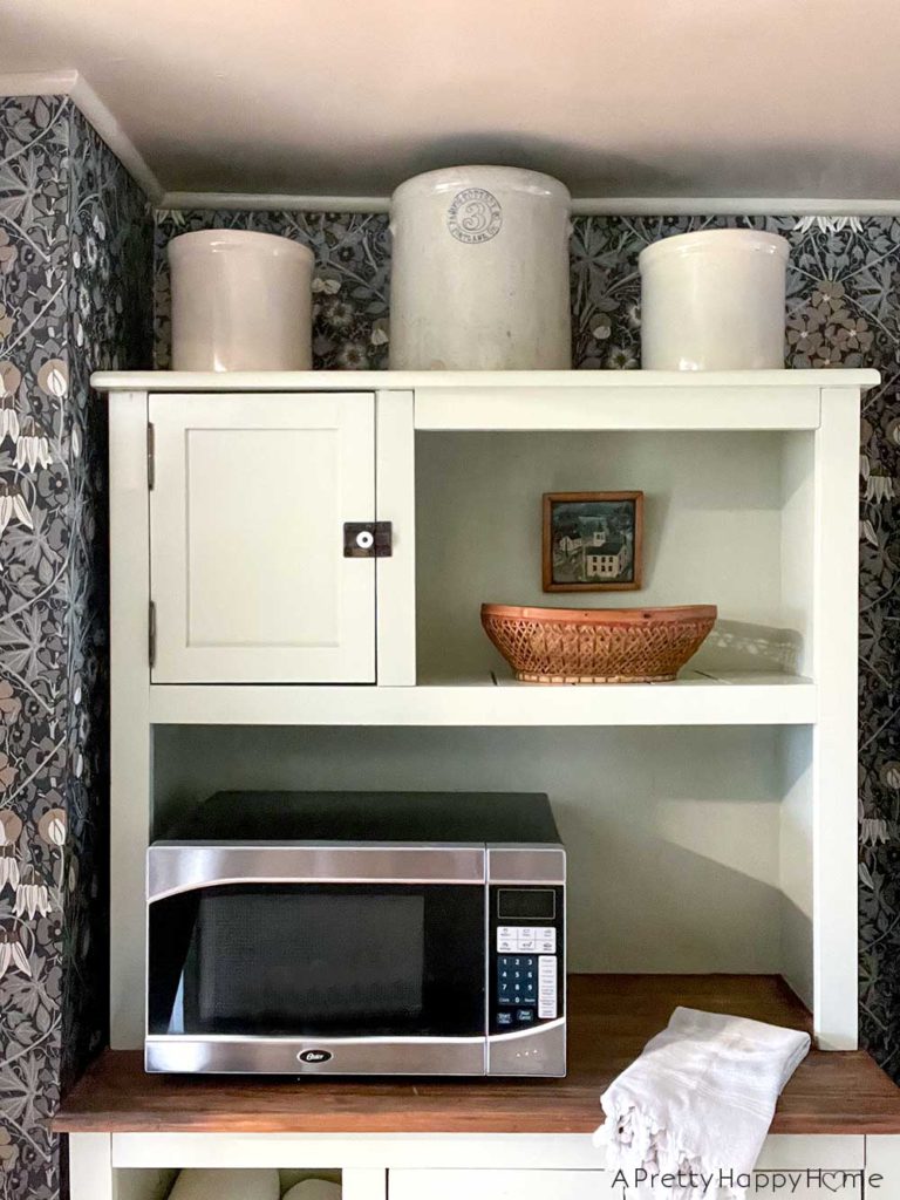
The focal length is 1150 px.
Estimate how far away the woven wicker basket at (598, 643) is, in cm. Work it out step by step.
Edges: (481, 623), (715, 624)
True size ~ 36.5 cm
Size in pixels = sqrt((715 - 481)**2 + (624 - 623)**2) = 234 px
Distance from the camera = focal length * true size / size in pixels = 1150 * 36.5 / 234 = 179.4 cm
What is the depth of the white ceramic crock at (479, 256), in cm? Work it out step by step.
Edges: (479, 166), (479, 371)
True size ~ 32.6 cm
Size in pixels = 371 - 166 = 205 px
Distance from the camera = focal length * true size / size in pixels = 1150 * 32.6 / 205 = 182.9 cm
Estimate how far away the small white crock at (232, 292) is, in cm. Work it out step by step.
Edges: (170, 296), (312, 296)
True size ~ 22.7 cm
Size in pixels = 312 - 170 = 142 px
Distance from the camera = focal length * true size / size in pixels = 1150 * 22.7 / 142 = 183.8 cm
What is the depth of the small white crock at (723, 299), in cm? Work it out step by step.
Edges: (640, 299), (785, 299)
True size ~ 22.7 cm
Size in pixels = 785 - 640 = 145 px
Distance from the camera = focal length * true size / size in pixels = 1150 * 22.7 / 145 = 180.0 cm
